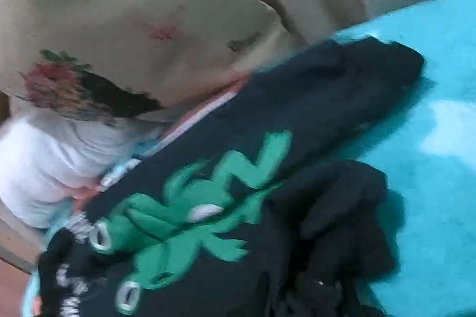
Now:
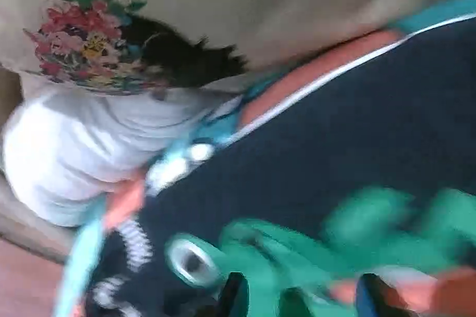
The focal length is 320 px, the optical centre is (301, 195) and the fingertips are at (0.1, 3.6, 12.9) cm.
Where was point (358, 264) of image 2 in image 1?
[181, 212]
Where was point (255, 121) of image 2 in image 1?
[164, 139]
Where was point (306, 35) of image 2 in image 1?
[197, 82]
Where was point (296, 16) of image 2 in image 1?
[187, 71]
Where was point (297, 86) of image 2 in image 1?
[194, 117]
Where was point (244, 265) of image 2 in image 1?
[123, 231]
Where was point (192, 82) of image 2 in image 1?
[128, 114]
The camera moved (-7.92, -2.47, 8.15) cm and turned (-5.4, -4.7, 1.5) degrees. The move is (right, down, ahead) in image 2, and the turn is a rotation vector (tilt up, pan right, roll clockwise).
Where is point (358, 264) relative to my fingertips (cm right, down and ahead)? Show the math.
Same point in image 1: (181, 212)
Lens distortion: small
Without the rotation = (181, 212) rotated by (5.4, 4.7, -1.5) degrees = (210, 184)
Parallax in x = 210 - 358 = -148 px
Pixels from centre = 210 - 301 = -91 px
Depth = (focal length * move right - pixels from centre * move ahead) / parallax = (320 * (-7.92) - (-91) * 8.15) / (-148) = (-2534.4 - (-741.65)) / (-148) = -1792.75 / (-148) = 12.1 cm
Right of the camera = (x - centre x) * depth / focal length = (358 - 301) * 12.1 / 320 = 2.2 cm
Down from the camera = (y - centre y) * depth / focal length = (264 - 195) * 12.1 / 320 = 2.6 cm
Offset = (right, down, depth) - fingertips = (2.2, 2.6, 12.1) - (0.1, 3.6, 12.9) = (2.1, -1.0, -0.8) cm
Between the fingers? maybe
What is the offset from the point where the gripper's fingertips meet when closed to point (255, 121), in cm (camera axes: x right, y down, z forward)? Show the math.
Same point in image 1: (164, 139)
Lens distortion: too large to triangulate
Depth by eye ≈ 20.9 cm
Right of the camera ≈ -3.1 cm
Down from the camera ≈ -5.0 cm
Offset = (right, down, depth) - fingertips = (-3.1, -5.0, 20.9) - (0.1, 3.6, 12.9) = (-3.2, -8.6, 8.0) cm
Between the fingers? no
